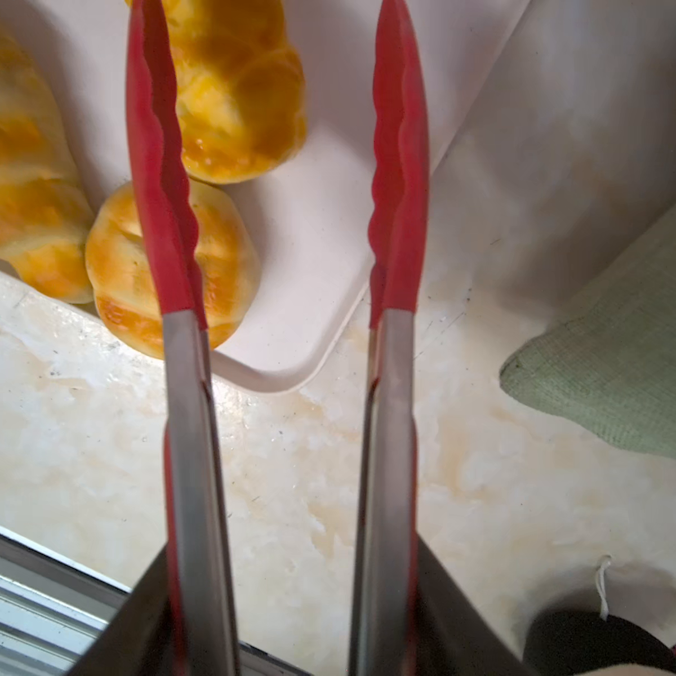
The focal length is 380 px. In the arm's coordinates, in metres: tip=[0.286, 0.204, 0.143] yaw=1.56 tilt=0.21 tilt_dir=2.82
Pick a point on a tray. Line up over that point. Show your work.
Tray: pixel (305, 207)
Where the gripper would land: (276, 362)
Offset right in the picture ≈ 0.015 m
Offset up in the picture ≈ 0.081 m
Picture right, in the arm's axes = (cos(yaw), sin(yaw)) = (cos(1.56), sin(1.56)) = (0.011, 1.000)
Picture up, in the arm's axes = (-sin(yaw), cos(yaw)) = (-1.000, 0.011)
Move = offset right × picture right + offset up × picture up = 0.015 × (0.011, 1.000) + 0.081 × (-1.000, 0.011) = (-0.081, 0.016) m
Goal = tip + move = (0.286, 0.204) + (-0.081, 0.016) = (0.205, 0.220) m
Distance to move = √((-0.081)² + 0.016²) = 0.083 m
Already lined up (within 0.02 m)? 0.083 ≥ 0.02, so no
